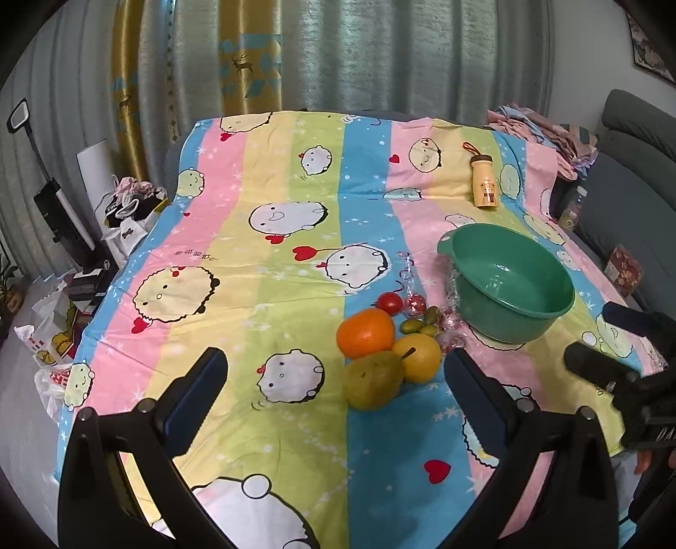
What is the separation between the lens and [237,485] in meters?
0.163

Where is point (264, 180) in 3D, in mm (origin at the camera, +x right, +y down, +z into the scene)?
(-187, -238, 599)

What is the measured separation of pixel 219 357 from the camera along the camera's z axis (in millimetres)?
96

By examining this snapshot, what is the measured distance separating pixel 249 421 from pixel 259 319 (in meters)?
0.140

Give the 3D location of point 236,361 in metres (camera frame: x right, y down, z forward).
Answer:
(-0.121, 0.101, 0.278)

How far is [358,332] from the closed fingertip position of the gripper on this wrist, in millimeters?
133

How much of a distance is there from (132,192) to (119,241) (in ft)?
0.512

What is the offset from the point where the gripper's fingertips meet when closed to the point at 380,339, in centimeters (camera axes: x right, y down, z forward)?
(4.3, 3.0, 12.7)

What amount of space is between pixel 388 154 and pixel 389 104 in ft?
1.626

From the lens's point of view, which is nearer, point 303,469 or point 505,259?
point 303,469

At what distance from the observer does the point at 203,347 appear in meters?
0.288

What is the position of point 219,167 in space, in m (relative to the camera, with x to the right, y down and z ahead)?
(-0.304, -0.276, 0.570)

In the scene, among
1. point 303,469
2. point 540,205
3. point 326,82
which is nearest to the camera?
point 303,469

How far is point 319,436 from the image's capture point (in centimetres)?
21.3

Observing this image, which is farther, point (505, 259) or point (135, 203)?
point (135, 203)

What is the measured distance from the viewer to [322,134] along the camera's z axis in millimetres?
575

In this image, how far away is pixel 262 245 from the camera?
453 mm

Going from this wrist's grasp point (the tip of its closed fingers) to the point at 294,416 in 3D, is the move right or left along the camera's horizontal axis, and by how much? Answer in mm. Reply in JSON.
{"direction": "left", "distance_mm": 44}

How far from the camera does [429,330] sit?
0.975ft

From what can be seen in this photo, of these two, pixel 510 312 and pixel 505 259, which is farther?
pixel 505 259

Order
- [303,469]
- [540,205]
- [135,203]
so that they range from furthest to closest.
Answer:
[540,205] > [135,203] > [303,469]

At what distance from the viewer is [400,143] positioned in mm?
588

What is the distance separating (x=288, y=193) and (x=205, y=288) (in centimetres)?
34.3

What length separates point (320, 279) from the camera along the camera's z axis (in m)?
0.387

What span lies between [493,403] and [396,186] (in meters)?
0.632

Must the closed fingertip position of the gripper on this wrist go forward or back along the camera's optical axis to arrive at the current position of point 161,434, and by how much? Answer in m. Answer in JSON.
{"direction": "back", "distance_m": 0.078}

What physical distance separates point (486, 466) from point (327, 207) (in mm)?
548
